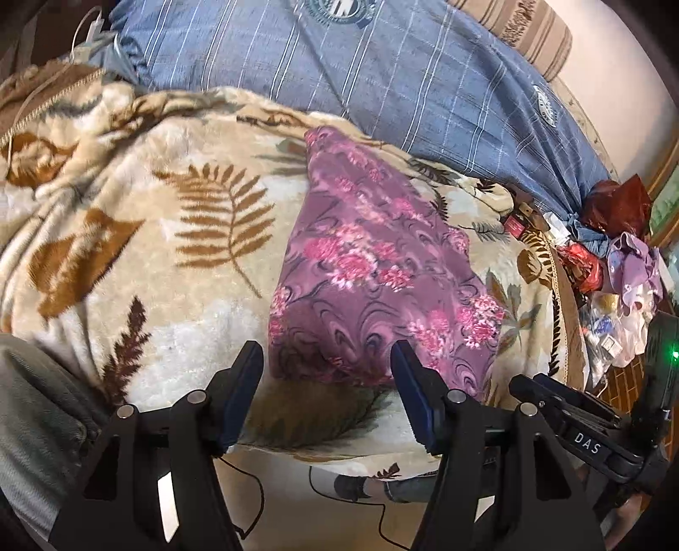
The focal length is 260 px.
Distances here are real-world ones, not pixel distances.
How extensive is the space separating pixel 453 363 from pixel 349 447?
0.121 meters

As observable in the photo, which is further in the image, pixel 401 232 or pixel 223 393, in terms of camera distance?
pixel 401 232

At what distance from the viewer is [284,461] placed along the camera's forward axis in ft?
1.566

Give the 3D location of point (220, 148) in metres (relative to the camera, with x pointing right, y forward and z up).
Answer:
(-0.144, 0.299, 0.173)

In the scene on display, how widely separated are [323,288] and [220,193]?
0.176 m

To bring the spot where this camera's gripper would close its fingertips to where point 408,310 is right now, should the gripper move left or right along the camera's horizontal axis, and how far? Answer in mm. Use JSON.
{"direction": "right", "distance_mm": 54}

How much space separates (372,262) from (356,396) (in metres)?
0.114

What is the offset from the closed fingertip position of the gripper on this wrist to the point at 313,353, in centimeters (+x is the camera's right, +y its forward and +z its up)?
(-0.8, 1.7, -0.9)

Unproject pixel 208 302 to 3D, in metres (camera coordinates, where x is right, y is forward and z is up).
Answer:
(-0.096, 0.196, -0.020)

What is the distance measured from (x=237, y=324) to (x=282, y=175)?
0.648ft

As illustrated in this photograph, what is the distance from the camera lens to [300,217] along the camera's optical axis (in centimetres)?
20.9

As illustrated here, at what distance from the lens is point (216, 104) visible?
13.01 inches

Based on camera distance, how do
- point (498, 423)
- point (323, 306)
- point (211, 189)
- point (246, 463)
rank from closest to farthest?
1. point (498, 423)
2. point (323, 306)
3. point (211, 189)
4. point (246, 463)

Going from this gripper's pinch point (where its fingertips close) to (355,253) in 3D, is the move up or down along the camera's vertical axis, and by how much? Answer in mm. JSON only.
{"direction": "up", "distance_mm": 51}

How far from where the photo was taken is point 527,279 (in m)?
0.380

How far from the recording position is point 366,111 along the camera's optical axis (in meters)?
0.432

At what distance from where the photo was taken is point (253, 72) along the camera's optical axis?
0.363 metres

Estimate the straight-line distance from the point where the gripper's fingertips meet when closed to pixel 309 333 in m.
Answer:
0.019

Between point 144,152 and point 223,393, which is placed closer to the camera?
point 223,393

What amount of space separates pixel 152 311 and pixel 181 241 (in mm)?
70

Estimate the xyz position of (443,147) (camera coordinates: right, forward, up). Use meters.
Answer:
(0.246, 0.468, 0.278)

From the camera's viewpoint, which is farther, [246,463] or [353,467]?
[246,463]

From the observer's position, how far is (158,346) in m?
0.167

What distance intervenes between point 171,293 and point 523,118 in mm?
751

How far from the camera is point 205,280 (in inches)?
7.96

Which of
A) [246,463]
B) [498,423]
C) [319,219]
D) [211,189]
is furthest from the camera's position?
[246,463]

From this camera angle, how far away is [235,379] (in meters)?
0.087
